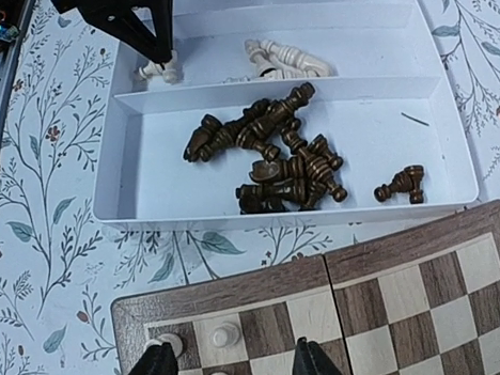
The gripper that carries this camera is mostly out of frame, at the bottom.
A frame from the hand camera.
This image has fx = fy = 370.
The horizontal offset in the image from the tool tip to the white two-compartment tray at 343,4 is 10.0 cm to the right.
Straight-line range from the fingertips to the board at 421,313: 16.0 cm.
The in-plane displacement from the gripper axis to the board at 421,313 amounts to 12.0 cm to the right and 7.5 cm down.
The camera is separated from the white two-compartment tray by 28.1 cm.
